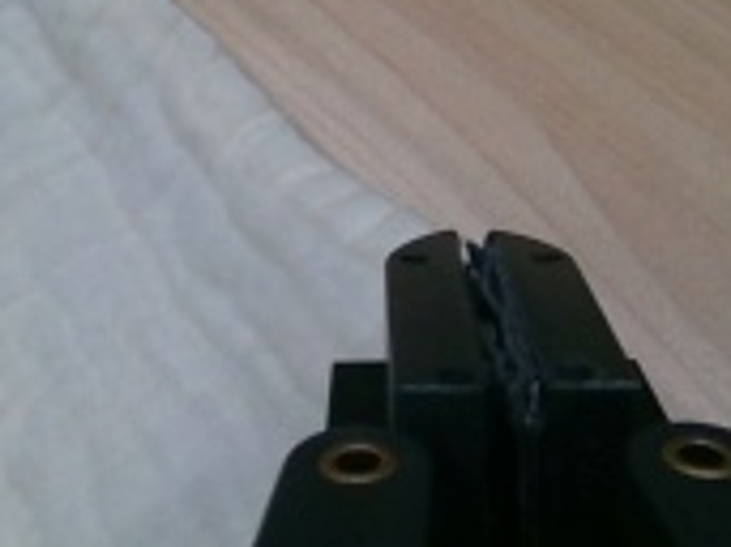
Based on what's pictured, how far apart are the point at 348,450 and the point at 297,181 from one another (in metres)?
0.103

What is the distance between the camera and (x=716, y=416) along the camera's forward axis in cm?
14.4

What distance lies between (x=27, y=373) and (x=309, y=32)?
8.5cm

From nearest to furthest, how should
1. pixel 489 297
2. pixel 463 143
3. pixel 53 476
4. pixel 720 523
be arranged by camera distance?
pixel 720 523 → pixel 489 297 → pixel 53 476 → pixel 463 143

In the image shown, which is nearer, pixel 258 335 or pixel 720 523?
pixel 720 523

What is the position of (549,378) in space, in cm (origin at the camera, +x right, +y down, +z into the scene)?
(1.5, 0.8, 7.3)

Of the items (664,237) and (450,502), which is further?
(664,237)

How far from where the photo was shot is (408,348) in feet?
0.265

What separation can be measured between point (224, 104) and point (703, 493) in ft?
0.438

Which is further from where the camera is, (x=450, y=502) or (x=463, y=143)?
(x=463, y=143)

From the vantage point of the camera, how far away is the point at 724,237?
6.28 inches

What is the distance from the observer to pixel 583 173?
167mm

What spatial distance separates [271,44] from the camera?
185 millimetres

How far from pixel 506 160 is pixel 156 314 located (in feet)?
0.223

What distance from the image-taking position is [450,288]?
0.300 feet

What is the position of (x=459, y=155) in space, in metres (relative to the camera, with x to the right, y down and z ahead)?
(0.017, -0.022, 0.170)

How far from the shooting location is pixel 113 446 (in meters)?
0.146

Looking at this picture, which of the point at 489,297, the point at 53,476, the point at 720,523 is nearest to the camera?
the point at 720,523

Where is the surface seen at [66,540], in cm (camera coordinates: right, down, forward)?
(-4.4, 3.9, 14.0)

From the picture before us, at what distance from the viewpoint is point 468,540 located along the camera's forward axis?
0.076m

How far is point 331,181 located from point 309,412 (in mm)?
44

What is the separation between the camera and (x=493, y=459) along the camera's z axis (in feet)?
0.260

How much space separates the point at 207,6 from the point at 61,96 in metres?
0.035
